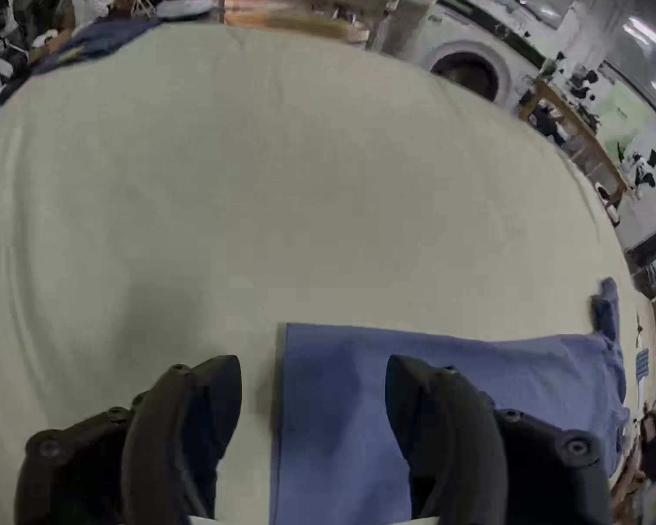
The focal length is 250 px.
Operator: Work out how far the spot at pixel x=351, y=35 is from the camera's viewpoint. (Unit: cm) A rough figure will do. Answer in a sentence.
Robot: The range from the camera to the spot at pixel x=351, y=35 is 86 centimeters.
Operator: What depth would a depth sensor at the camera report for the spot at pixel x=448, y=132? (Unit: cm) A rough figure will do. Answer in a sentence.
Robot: In this image, the depth of the spot at pixel x=448, y=132 is roughly 31 centimeters.
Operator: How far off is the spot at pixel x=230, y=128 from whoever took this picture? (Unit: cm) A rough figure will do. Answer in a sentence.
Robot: The estimated depth of the spot at pixel x=230, y=128 from the camera is 20 centimeters.
